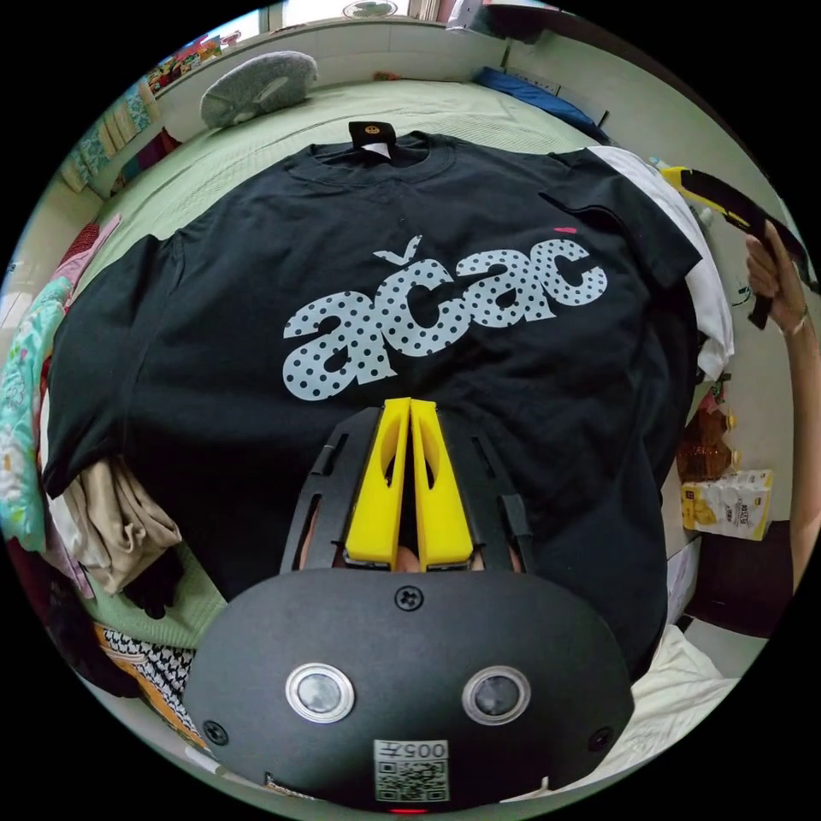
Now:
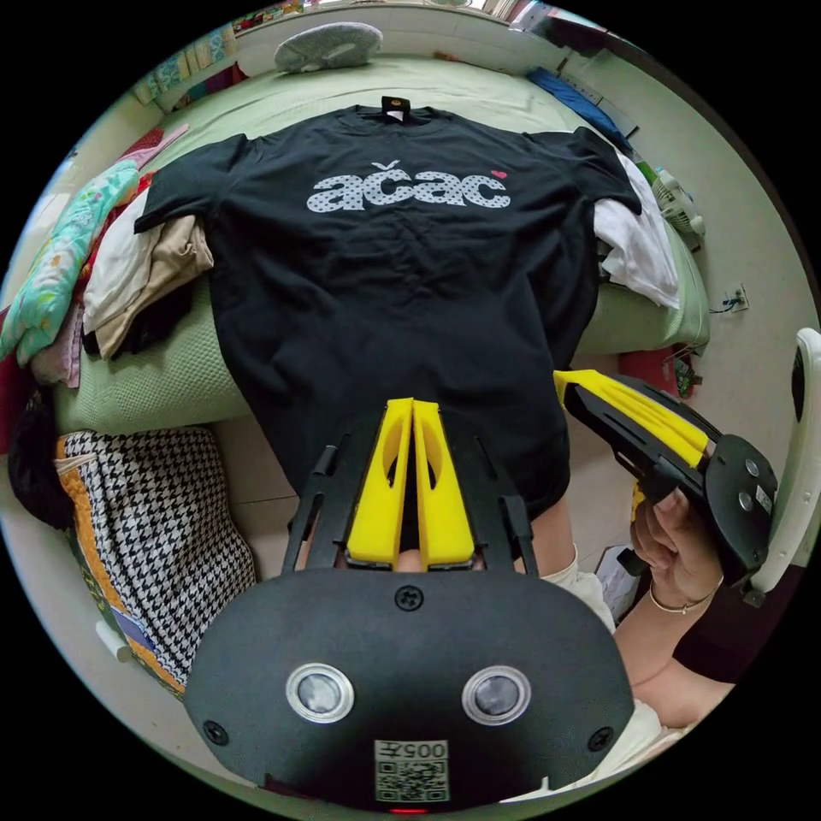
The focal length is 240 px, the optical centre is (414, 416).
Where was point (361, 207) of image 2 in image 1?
[388, 368]
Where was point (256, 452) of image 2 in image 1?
hidden
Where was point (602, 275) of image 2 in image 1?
[697, 375]
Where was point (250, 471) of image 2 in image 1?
hidden
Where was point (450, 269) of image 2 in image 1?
[565, 471]
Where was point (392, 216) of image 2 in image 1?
[455, 382]
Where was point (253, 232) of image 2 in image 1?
[211, 467]
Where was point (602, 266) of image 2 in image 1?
[698, 364]
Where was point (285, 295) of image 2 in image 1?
hidden
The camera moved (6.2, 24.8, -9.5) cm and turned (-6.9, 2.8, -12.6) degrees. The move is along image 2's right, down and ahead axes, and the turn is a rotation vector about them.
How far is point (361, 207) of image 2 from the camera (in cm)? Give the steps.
Match in image 1: (388, 368)
Lens distortion: too large to triangulate
Depth by eye: about 27.2 cm
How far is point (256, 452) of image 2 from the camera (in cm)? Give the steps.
Match in image 1: hidden, so can't triangulate
Depth by eye: about 73.0 cm
